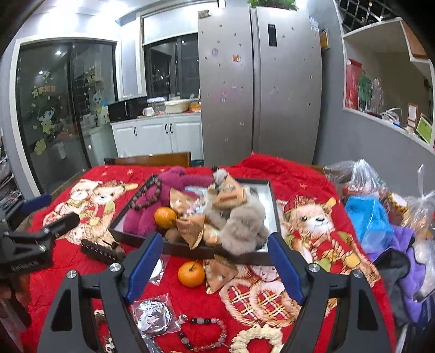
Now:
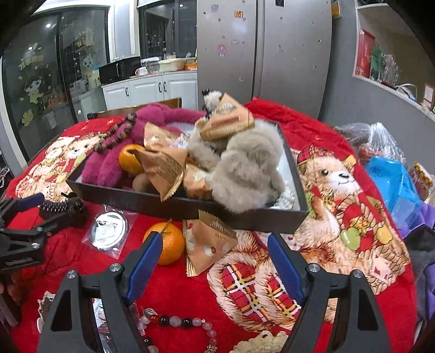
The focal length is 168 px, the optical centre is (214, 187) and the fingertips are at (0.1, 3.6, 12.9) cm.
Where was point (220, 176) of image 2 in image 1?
[226, 234]
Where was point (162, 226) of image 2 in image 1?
[190, 264]
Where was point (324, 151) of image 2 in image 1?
[307, 198]
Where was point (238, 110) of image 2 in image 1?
[236, 190]
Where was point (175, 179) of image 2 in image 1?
[198, 235]
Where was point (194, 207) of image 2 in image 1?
[211, 252]
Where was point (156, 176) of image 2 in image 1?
[187, 235]
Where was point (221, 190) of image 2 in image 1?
[227, 243]
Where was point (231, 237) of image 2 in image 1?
[234, 269]
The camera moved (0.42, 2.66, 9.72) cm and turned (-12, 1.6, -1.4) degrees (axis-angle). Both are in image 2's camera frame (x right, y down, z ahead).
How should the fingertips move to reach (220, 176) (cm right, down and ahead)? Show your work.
In image 1: (226, 234)
Lens distortion: too large to triangulate
Estimated depth: about 13.8 cm
Right of the camera = (x - centre x) * depth / focal length = (220 - 214) * 13.8 / 168 = 0.5 cm
Down from the camera = (y - centre y) * depth / focal length = (176 - 187) * 13.8 / 168 = -0.9 cm
From the fingertips = (right, down, depth) - fingertips = (0.5, -0.9, 13.8) - (0.1, 3.6, 12.9) = (0.4, -4.5, 0.9) cm
Between the fingers? no
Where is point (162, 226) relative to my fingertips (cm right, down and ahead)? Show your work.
In image 1: (190, 264)
Lens distortion: small
Corrected for the turn = (190, 264) rotated by (12, -1.6, 1.4) degrees = (186, 224)
Shift in x = 186 - 162 = 24 px
Pixels from centre = 186 - 214 = -28 px
Depth = (focal length * move right - pixels from centre * move ahead) / shift = (168 * 0.42 - (-28) * 9.72) / 24 = (70.56 - (-272.16)) / 24 = 342.72 / 24 = 14.3 cm
Right of the camera: about -4.7 cm
Down from the camera: about 3.5 cm
From the fingertips = (right, down, depth) - fingertips = (-4.7, 3.5, 14.3) - (0.1, 3.6, 12.9) = (-4.8, -0.1, 1.4) cm
Between the fingers? maybe
